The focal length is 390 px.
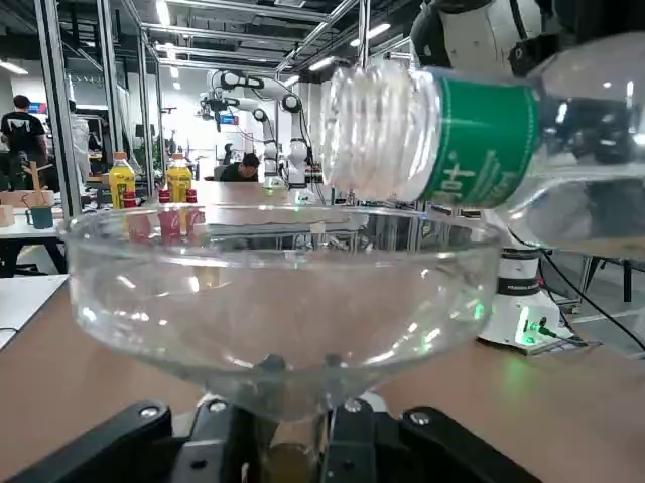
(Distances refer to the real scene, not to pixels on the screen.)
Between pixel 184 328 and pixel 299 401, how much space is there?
3.5 centimetres

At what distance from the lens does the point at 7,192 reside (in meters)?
1.914

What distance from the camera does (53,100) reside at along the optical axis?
3.517 ft

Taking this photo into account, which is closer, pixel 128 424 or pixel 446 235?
pixel 128 424

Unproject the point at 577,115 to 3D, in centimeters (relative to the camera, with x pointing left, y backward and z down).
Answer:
(-9.5, -14.5, -5.0)

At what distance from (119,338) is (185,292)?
21 millimetres

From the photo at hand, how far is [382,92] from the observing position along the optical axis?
0.506 feet

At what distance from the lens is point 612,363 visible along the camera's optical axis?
2.429 feet

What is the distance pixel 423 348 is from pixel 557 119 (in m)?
0.109

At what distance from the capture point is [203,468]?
7.7cm

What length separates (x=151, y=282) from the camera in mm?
89

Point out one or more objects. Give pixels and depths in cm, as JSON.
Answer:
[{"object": "funnel", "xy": [277, 292], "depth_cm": 8.7}]

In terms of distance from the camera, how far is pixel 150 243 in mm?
175

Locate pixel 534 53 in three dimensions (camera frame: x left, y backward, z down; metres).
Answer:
(-0.134, -0.247, -0.124)

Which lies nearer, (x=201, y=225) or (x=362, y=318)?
(x=362, y=318)

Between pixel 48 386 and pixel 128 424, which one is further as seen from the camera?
pixel 48 386

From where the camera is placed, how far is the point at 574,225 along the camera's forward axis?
155mm

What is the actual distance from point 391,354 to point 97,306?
0.071 meters
